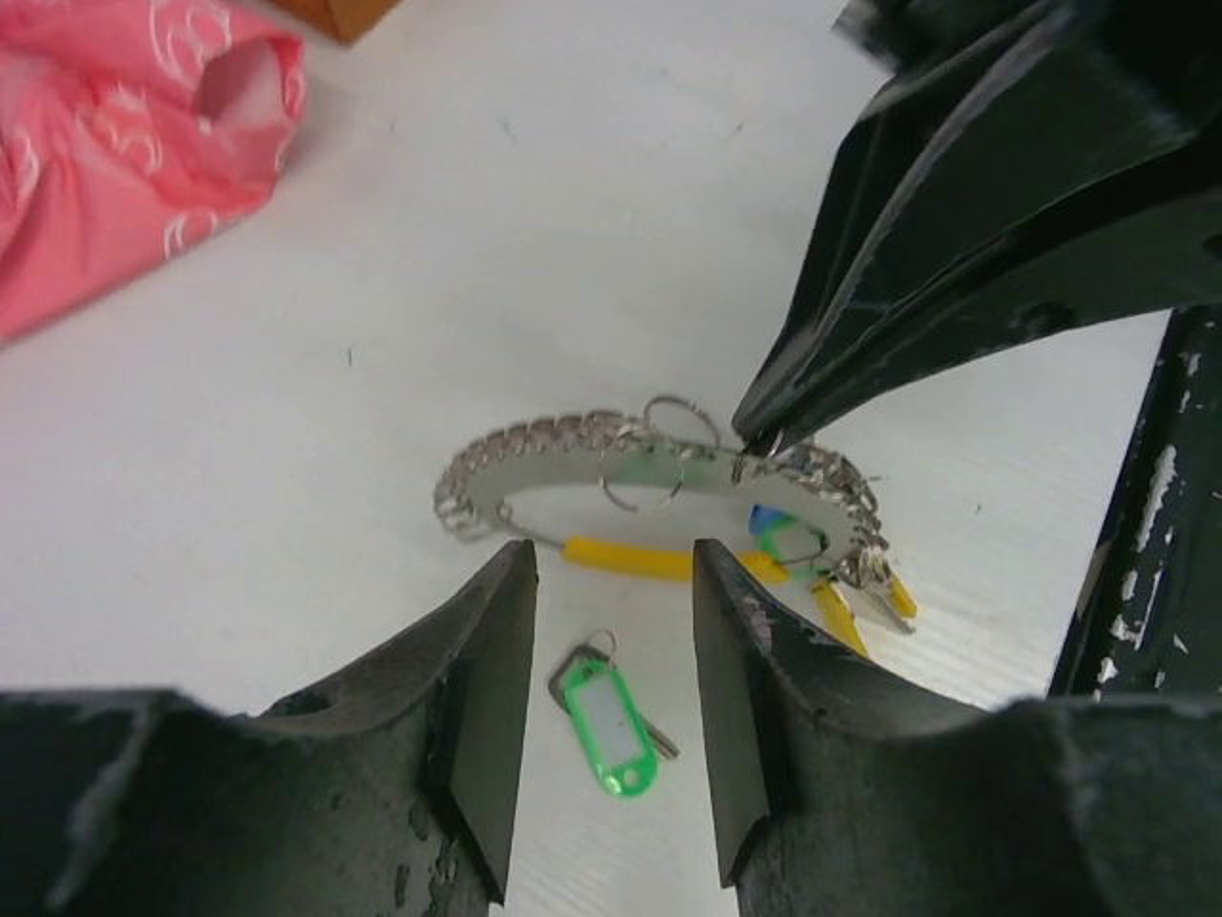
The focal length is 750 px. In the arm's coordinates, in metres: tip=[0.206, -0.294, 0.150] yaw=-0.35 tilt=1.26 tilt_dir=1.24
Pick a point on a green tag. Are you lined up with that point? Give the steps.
Green tag: at (613, 734)
Going straight down, the gripper lands at: (637, 645)
Offset right in the image ≈ -0.009 m
Offset up in the image ≈ -0.031 m
Image right, in the arm's axes = (cos(yaw), sin(yaw)) = (cos(-0.35), sin(-0.35)) = (0.939, -0.343)
Image up, in the arm's axes = (-sin(yaw), cos(yaw)) = (0.343, 0.939)
Move = offset right * image right + offset up * image up = -0.009 * (0.939, -0.343) + (-0.031) * (0.343, 0.939) = (-0.019, -0.026) m
Goal = tip + move = (0.206, -0.294) + (-0.019, -0.026) = (0.187, -0.320) m
Distance to move = sqrt((-0.019)^2 + (-0.026)^2) = 0.032 m
Lined up (within 0.02 m)? 0.032 >= 0.02, so no
